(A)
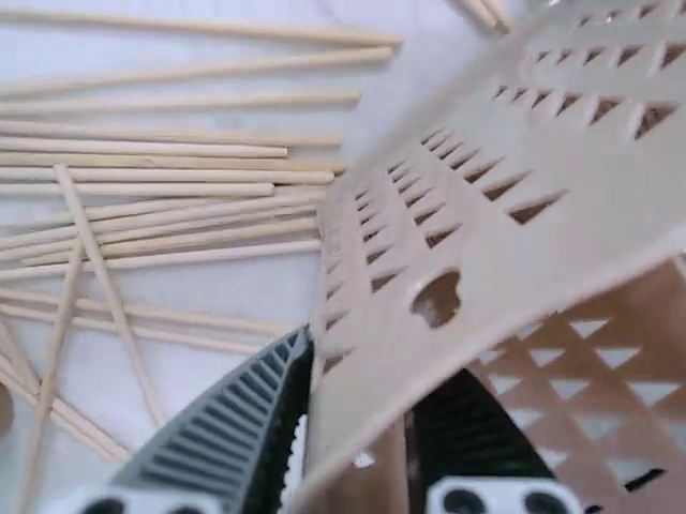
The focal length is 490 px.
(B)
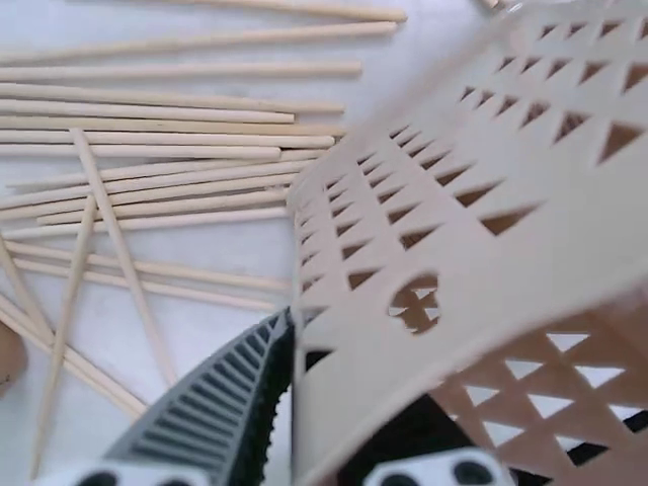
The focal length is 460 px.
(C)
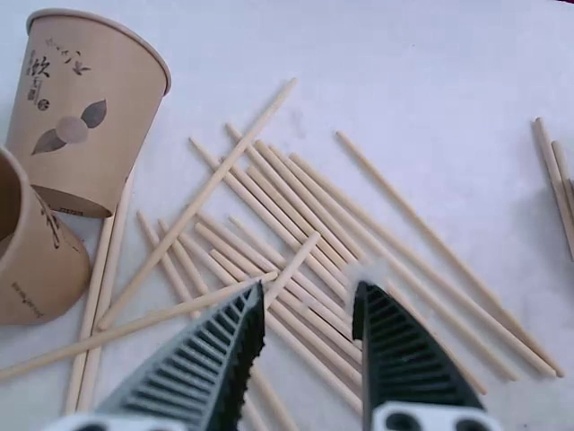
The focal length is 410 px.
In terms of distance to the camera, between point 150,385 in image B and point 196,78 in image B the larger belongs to point 150,385 in image B.
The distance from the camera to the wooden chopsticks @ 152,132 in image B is 0.200m.
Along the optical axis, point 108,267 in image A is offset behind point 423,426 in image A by 0.121m.
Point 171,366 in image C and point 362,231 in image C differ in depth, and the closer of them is point 171,366 in image C.
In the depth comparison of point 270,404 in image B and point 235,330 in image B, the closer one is point 270,404 in image B.
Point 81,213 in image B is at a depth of 0.210m.
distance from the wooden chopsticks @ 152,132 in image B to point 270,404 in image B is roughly 0.141m
